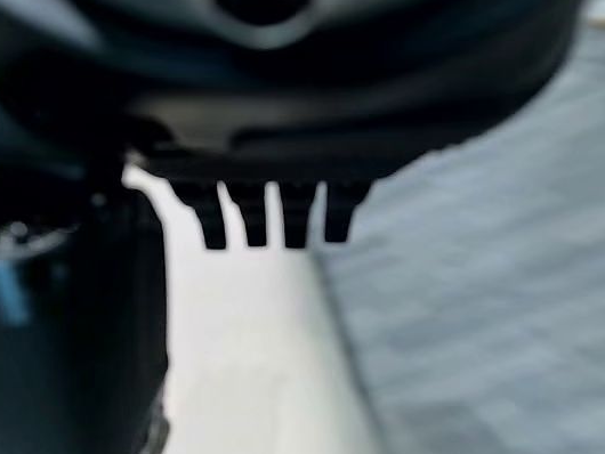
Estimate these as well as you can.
what's the gap in depth from the surface at [19, 420] to the surface at [264, 240]
A. 5.3 cm B. 12.7 cm C. 8.2 cm D. 19.6 cm
=> A
What's the distance to the surface at [328, 221] from the camera position?
A. 7.9 cm B. 11.8 cm
=> B
At what distance from the camera does the surface at [436, 147] appear?
A. 3.4 cm B. 13.4 cm C. 6.8 cm D. 26.5 cm
=> C
Could you estimate how far the surface at [9, 307] is from the camera?
A. 6.5 cm B. 3.7 cm
=> A
Give the depth of the surface at [46, 39] relative to the camera.
A. 4.7 cm B. 8.7 cm C. 16.2 cm
=> A
Q: distance between the surface at [19, 420] and the surface at [25, 382]?
=> 1.4 cm
What's the z-distance of the surface at [25, 382] from the camera?
A. 29.6 cm B. 14.5 cm C. 7.1 cm
=> C
I'm wondering how far the surface at [264, 240] is from the surface at [436, 147].
A. 7.6 cm B. 3.9 cm C. 2.0 cm D. 14.8 cm
=> A
